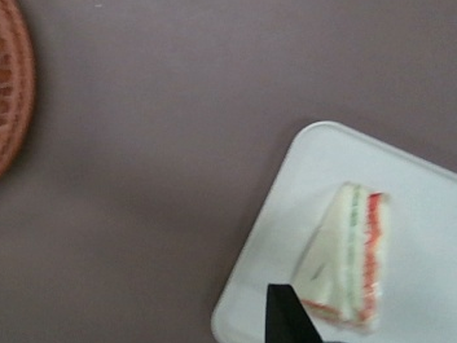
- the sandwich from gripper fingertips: 42.2 centimetres
